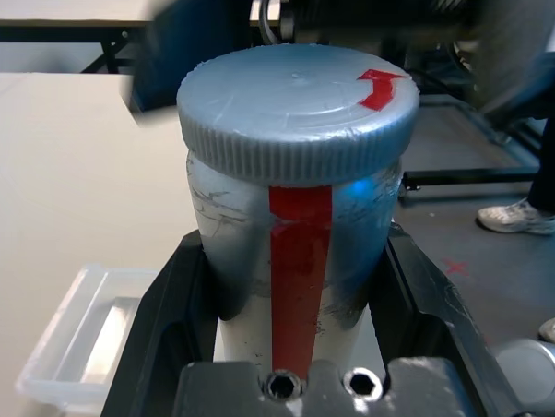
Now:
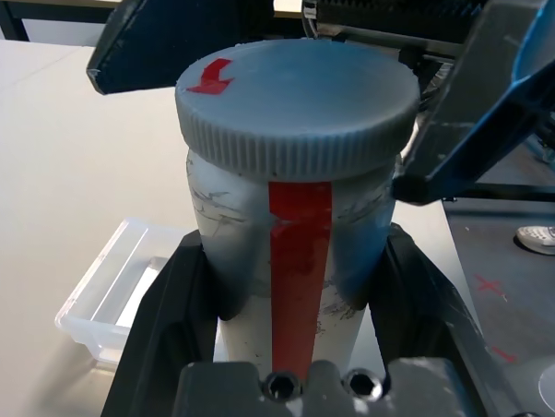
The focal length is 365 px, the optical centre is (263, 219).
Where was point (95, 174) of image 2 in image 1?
[52, 214]
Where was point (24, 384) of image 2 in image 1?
out of view
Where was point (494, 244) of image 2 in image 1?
[458, 228]
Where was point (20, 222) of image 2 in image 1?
out of view
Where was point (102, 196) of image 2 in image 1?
[61, 237]
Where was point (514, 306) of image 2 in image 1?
[481, 286]
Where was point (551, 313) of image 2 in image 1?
[514, 288]
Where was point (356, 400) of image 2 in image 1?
on the gripper
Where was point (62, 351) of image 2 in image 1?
[29, 409]
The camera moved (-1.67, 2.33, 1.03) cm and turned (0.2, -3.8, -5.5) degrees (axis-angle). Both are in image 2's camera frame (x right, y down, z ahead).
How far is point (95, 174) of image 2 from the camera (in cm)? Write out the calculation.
Match in image 1: (52, 214)
Lens distortion: small
Without the rotation = (52, 214) rotated by (-0.2, 3.8, 5.5) degrees = (84, 197)
Parallax in y = 197 - 174 = 23 px
Pixels from centre = 197 - 219 = -22 px
Depth = (focal length · move down - pixels from centre · move ahead) / parallax = (365 · 2.33 - (-22) · 1.03) / 23 = (850.45 - (-22.66)) / 23 = 873.11 / 23 = 38.0 cm
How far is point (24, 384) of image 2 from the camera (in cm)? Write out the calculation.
Match in image 1: out of view, so can't triangulate
Depth by eye ≈ 20.8 cm
